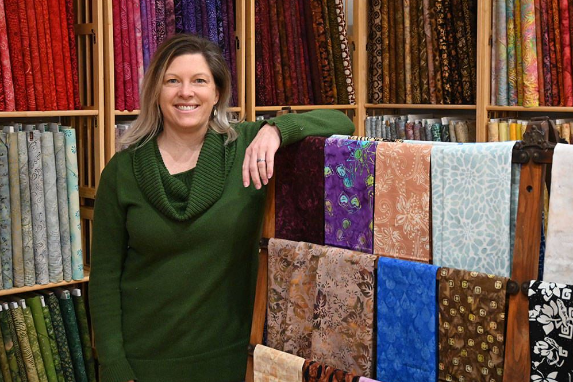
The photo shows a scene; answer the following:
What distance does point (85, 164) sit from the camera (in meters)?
3.02

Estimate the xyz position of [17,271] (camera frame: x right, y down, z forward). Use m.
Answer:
(-0.94, 0.28, 2.73)

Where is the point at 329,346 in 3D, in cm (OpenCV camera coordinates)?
(8, 31, 152)

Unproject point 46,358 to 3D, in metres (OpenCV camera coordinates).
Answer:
(-0.86, 0.60, 2.80)

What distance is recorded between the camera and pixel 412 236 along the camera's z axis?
1413mm

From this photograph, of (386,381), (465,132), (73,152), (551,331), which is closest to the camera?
(551,331)

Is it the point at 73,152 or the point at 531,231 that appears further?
the point at 73,152

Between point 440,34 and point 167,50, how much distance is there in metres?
1.85

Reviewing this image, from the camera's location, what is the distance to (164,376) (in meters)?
1.78

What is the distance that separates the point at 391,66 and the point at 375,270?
2.30m

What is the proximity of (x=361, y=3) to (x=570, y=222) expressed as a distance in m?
2.63

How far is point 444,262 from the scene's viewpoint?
1.37 metres

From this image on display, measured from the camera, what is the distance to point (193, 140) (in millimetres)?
1822

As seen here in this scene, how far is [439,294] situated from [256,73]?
215 centimetres

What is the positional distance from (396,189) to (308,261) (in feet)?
0.84

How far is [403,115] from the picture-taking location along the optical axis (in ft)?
12.6

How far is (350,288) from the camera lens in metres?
1.48

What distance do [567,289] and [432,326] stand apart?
27 cm

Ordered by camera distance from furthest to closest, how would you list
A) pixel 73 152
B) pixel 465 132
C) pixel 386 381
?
1. pixel 465 132
2. pixel 73 152
3. pixel 386 381

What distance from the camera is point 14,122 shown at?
9.70 feet

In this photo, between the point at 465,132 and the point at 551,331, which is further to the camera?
the point at 465,132

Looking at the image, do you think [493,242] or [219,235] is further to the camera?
[219,235]

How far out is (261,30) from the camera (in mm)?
3337
